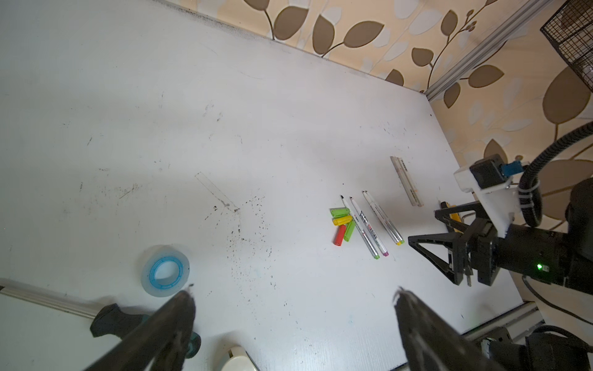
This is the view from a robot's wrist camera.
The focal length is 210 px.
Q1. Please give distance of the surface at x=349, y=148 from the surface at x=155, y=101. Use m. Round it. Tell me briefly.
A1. The surface at x=349, y=148 and the surface at x=155, y=101 are 0.41 m apart.

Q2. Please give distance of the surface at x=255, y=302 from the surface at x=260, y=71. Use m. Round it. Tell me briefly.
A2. The surface at x=255, y=302 and the surface at x=260, y=71 are 0.45 m apart.

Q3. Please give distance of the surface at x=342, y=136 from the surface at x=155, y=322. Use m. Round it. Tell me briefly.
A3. The surface at x=342, y=136 and the surface at x=155, y=322 are 0.50 m apart.

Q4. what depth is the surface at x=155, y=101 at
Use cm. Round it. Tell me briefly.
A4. The surface at x=155, y=101 has a depth from the camera of 35 cm.

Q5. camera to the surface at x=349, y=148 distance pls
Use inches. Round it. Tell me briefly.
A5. The surface at x=349, y=148 sits 20 in from the camera.

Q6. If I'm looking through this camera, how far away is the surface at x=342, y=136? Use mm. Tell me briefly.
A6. In this image, the depth of the surface at x=342, y=136 is roughly 519 mm.

